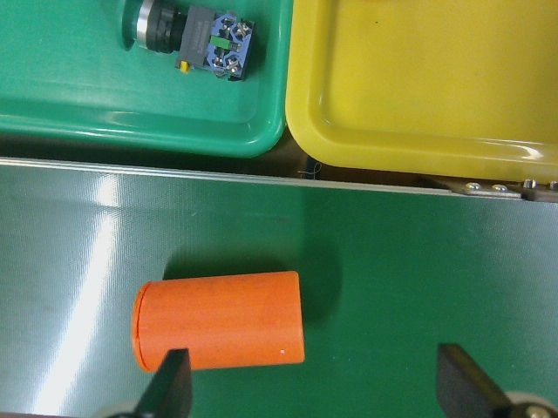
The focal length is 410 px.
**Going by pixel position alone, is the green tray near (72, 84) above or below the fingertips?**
above

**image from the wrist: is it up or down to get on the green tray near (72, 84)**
up

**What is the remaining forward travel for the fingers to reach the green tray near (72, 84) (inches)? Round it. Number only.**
5

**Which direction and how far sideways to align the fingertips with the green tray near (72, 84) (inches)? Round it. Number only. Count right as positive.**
-6

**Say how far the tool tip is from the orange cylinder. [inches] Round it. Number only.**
2

